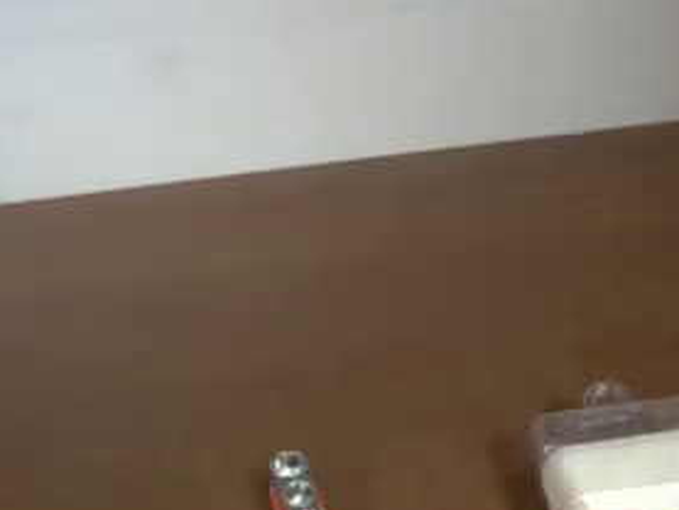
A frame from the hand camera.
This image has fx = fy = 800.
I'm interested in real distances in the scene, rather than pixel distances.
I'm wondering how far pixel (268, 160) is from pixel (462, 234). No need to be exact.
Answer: around 0.18 m
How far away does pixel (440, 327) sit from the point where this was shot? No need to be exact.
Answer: around 0.42 m
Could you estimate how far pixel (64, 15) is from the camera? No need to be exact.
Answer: around 0.55 m
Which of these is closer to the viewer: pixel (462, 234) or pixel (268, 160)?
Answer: pixel (462, 234)
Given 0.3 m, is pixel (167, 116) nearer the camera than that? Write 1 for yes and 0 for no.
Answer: 0
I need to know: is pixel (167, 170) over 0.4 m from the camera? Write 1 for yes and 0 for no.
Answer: 1
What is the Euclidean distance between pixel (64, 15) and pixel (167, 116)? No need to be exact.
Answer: around 0.10 m
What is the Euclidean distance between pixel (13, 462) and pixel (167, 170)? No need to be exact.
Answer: around 0.31 m
